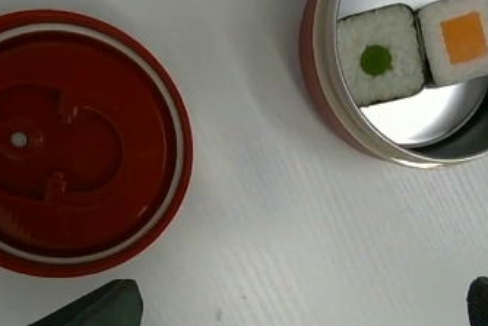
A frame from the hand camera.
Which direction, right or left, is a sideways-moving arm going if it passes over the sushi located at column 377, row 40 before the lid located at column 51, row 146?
Left.
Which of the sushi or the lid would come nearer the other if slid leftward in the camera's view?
The sushi.
